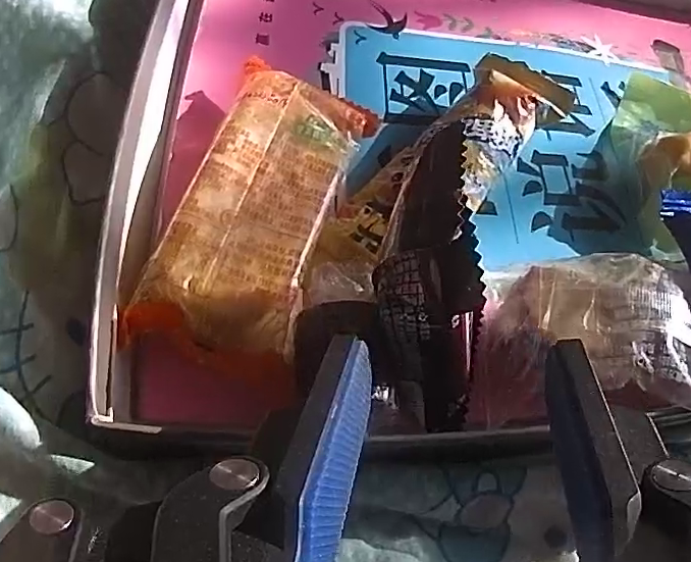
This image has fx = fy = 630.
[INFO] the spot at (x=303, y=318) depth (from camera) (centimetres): 15.9
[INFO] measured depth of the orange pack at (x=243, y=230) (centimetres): 16.4
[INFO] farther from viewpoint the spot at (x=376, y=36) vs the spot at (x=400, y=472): spot at (x=376, y=36)
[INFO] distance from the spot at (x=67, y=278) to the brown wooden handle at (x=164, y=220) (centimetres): no brown wooden handle in view
